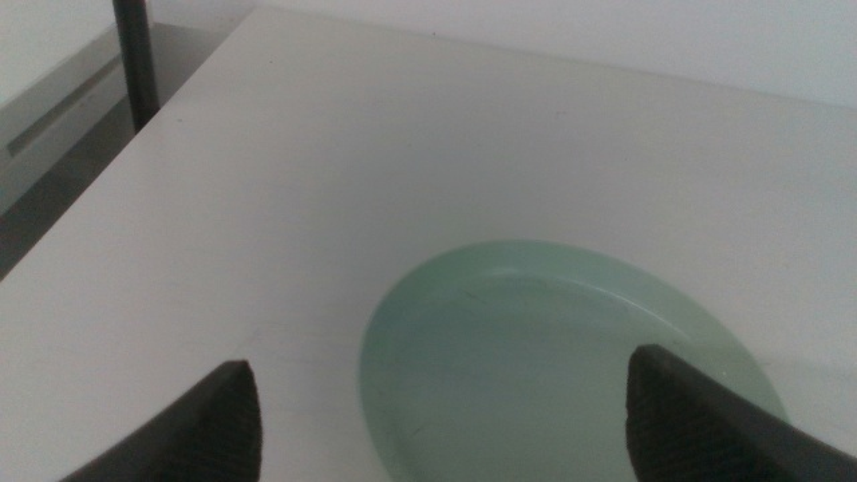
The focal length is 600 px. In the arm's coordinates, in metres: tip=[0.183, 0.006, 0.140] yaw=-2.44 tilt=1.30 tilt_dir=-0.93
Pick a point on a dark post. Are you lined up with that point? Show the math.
Dark post: at (131, 54)
Spot straight below the gripper: below the picture
Gap right in the picture ≈ -0.169 m
Gap up in the picture ≈ 0.292 m
Picture right, in the arm's axes = (cos(yaw), sin(yaw)) = (cos(-2.44), sin(-2.44)) = (-0.764, -0.645)
Picture up, in the arm's axes = (-sin(yaw), cos(yaw)) = (0.645, -0.764)
Move = gap right × picture right + gap up × picture up = -0.169 × (-0.764, -0.645) + 0.292 × (0.645, -0.764) = (0.317, -0.114) m
New position = tip + move = (0.183, 0.006) + (0.317, -0.114) = (0.500, -0.108) m
Distance to move = √(0.317² + (-0.114)²) = 0.337 m
Lined up (within 0.02 m)? 0.337 ≥ 0.02, so no
